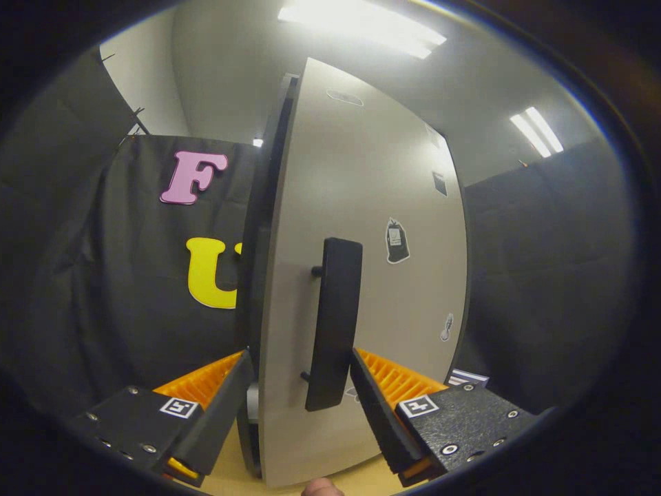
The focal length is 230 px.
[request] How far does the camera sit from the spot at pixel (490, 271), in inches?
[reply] about 34.1 in
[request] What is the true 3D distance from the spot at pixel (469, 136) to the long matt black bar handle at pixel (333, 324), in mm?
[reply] about 2634 mm
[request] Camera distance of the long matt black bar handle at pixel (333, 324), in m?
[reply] about 0.147 m
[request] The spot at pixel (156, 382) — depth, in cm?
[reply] about 55.7 cm
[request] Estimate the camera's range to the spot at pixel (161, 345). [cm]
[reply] about 62.6 cm
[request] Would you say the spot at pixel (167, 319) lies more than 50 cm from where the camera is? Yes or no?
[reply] yes
